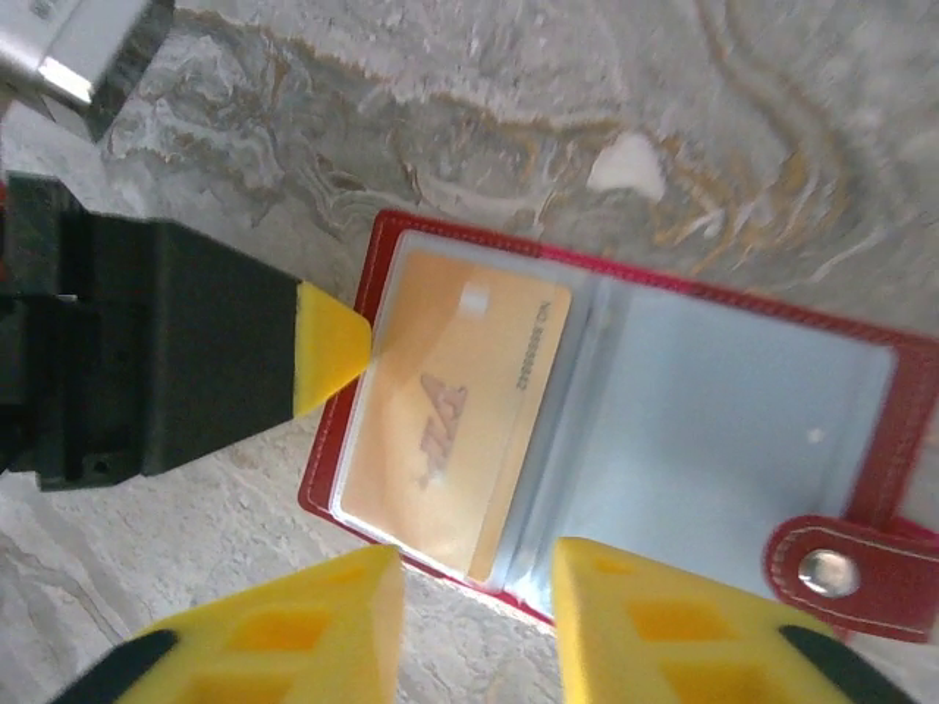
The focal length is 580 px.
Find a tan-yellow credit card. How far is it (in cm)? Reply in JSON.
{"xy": [448, 404], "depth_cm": 16.7}
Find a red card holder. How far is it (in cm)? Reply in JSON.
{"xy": [866, 594], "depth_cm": 12.0}
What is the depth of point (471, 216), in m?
0.178
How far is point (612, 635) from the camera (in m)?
0.063
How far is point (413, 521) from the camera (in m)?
0.172
